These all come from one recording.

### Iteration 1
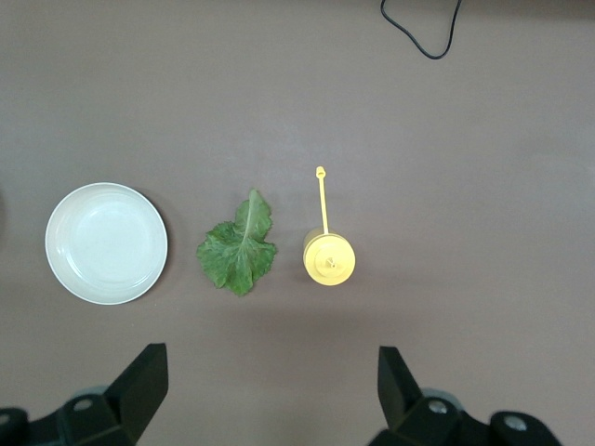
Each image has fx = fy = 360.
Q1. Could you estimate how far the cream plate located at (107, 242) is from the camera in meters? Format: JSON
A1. {"answer_m": 0.595}

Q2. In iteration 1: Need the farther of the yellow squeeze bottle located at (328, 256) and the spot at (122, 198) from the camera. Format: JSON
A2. {"answer": "spot at (122, 198)"}


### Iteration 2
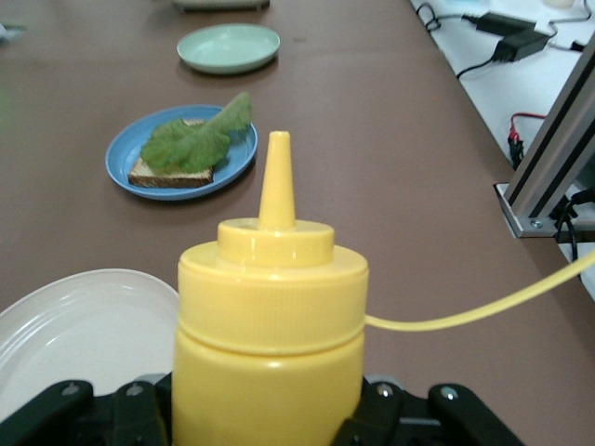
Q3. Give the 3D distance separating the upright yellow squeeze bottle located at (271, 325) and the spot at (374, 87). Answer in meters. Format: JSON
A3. {"answer_m": 0.611}

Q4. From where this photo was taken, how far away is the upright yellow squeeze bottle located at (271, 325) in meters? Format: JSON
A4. {"answer_m": 0.094}

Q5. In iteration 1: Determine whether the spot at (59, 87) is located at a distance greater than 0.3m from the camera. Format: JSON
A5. {"answer": true}

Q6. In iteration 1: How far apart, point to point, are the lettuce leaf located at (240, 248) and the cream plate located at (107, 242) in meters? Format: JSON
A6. {"answer_m": 0.225}

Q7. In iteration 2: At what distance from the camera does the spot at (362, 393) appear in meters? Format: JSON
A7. {"answer_m": 0.111}

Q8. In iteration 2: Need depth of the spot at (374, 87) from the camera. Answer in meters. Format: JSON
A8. {"answer_m": 0.626}

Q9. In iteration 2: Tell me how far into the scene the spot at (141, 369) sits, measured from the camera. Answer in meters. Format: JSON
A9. {"answer_m": 0.297}

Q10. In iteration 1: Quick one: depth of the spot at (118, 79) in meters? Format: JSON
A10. {"answer_m": 0.586}

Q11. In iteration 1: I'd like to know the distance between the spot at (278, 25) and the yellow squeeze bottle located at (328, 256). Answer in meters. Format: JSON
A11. {"answer_m": 0.400}

